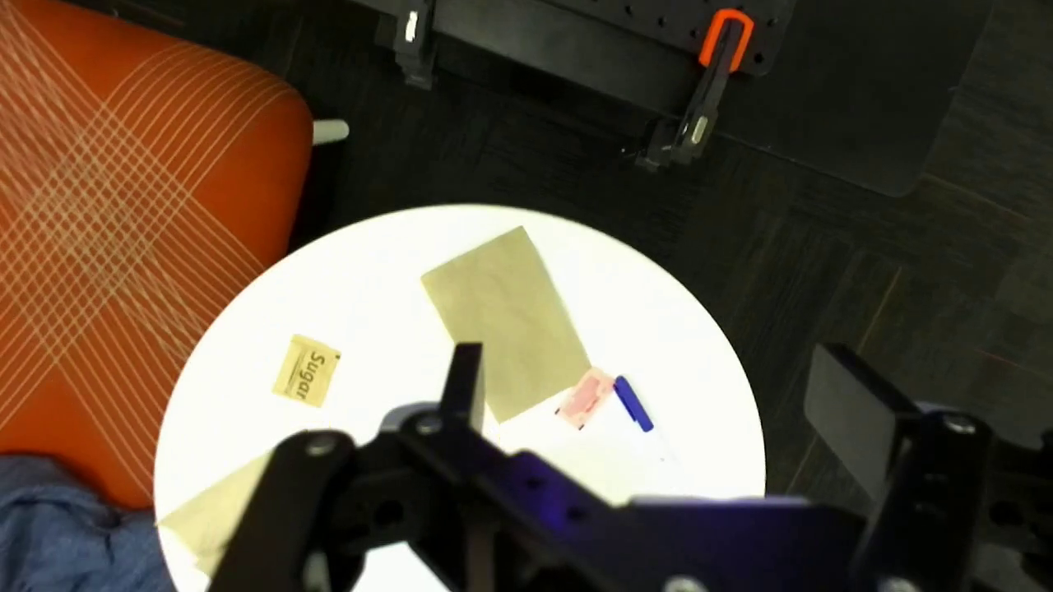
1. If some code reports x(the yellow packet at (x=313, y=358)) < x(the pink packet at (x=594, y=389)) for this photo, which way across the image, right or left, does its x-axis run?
right
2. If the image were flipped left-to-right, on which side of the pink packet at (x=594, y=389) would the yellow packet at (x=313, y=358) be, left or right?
right
